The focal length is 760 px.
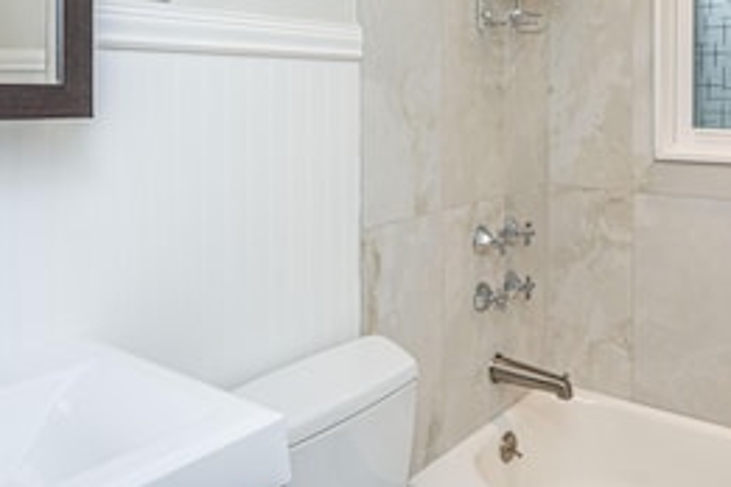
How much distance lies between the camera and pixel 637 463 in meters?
2.17

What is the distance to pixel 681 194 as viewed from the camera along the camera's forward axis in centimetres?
203

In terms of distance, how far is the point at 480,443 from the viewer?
2.00 m

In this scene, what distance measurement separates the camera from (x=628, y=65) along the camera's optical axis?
2047 millimetres

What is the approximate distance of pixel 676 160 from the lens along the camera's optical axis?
202 cm

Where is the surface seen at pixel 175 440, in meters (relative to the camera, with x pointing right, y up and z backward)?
(-0.19, -0.19, -0.80)

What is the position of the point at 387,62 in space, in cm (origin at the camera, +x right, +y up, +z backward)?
(5, 40, -162)

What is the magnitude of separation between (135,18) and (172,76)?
113 mm

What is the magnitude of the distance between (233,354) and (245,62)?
514 mm

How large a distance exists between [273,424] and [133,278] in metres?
0.47

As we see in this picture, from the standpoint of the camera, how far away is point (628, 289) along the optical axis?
2166 mm

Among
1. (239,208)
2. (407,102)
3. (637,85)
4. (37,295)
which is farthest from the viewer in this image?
(637,85)

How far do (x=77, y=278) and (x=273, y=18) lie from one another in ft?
1.84

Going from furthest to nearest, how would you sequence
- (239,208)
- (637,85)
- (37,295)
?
(637,85) → (239,208) → (37,295)

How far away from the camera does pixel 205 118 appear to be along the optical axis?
127cm

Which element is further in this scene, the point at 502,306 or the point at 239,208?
the point at 502,306

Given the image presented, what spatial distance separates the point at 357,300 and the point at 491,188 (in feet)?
1.92

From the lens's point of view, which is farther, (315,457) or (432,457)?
(432,457)

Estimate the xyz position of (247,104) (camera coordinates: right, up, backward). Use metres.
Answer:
(-0.21, 0.25, -1.34)

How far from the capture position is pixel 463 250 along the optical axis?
1.93 metres

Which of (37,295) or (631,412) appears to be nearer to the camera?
(37,295)

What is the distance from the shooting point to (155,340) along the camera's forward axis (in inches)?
49.8

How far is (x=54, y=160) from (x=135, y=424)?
402 mm
